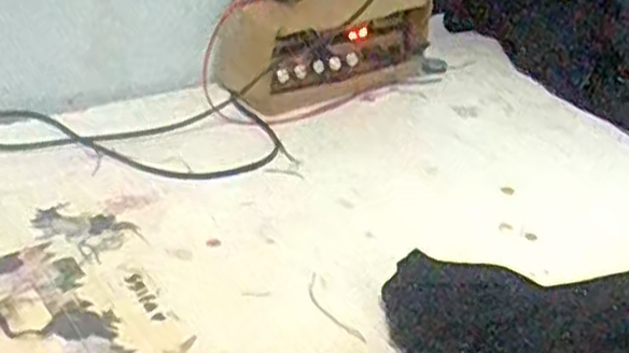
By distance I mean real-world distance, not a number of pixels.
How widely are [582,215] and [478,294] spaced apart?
7.06 inches

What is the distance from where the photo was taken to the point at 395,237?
1.766 feet

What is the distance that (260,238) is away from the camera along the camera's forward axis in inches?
20.84

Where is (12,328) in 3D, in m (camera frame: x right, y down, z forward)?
(-0.161, 0.081, 0.442)

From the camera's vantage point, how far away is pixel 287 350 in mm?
440

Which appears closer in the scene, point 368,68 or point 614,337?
point 614,337

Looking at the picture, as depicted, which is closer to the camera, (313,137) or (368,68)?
(313,137)

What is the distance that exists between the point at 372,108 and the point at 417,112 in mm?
39

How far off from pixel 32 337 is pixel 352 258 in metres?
0.191

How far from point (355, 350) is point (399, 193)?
16.6cm

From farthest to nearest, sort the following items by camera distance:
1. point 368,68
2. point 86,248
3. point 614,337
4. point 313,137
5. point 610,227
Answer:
point 368,68
point 313,137
point 610,227
point 86,248
point 614,337

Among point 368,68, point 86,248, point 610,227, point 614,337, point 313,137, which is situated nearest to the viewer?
point 614,337

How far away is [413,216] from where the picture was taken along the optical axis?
0.557 meters

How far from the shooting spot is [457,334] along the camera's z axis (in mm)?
404

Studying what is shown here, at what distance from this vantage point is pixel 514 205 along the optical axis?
573 millimetres

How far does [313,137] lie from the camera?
0.644m

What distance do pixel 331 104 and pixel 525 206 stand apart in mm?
195

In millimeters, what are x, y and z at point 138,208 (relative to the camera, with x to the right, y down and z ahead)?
(-117, 21, 547)

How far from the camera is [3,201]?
540 mm

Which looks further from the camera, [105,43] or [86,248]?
[105,43]

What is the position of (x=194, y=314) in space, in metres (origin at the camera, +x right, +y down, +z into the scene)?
(-0.068, 0.078, 0.464)

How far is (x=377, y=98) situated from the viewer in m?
0.705

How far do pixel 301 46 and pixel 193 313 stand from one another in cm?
28.0
